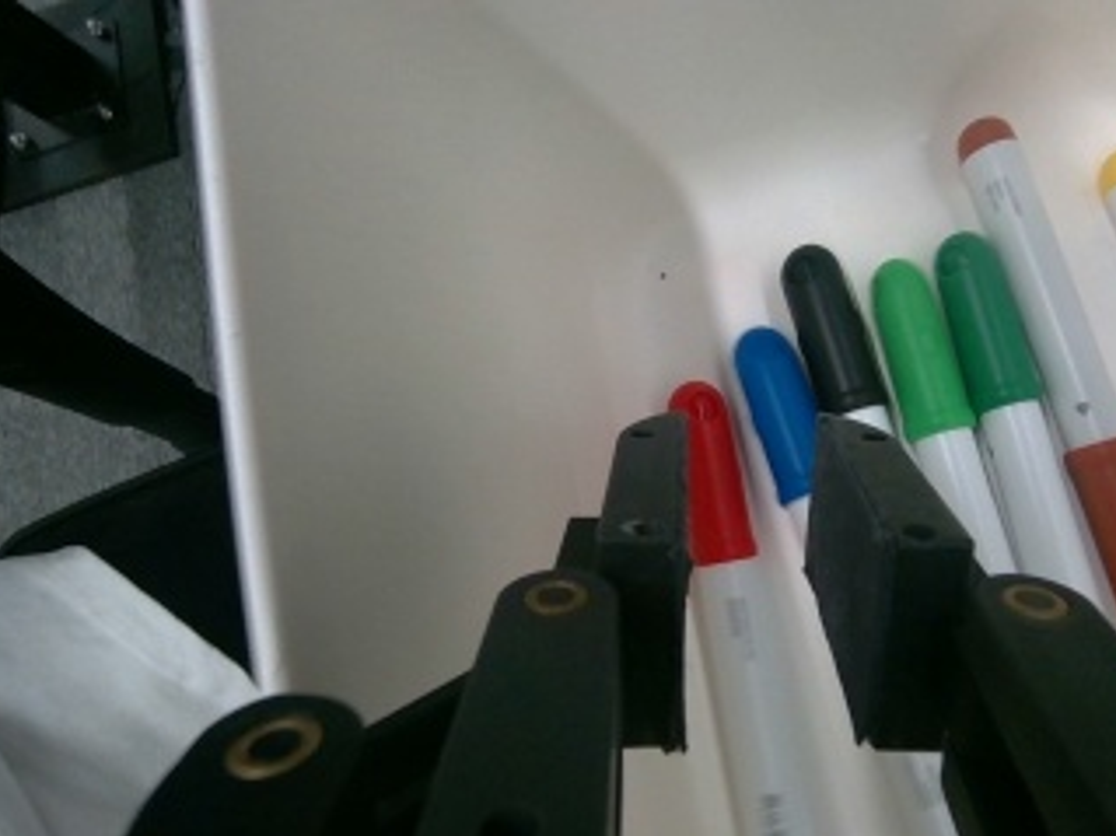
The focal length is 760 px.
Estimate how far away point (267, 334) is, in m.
0.075
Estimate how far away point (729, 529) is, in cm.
18.5
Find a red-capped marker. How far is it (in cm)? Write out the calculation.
Location: (715, 473)
Opposite edges: (695, 381), (725, 561)
Size in pixels = sqrt((725 - 695)**2 + (561 - 381)**2) = 182 px
Actual size ~ 4.6 cm
Distance = focal length * actual size / size in pixels = 760 * 4.6 / 182 = 19.2 cm
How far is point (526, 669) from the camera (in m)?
0.060
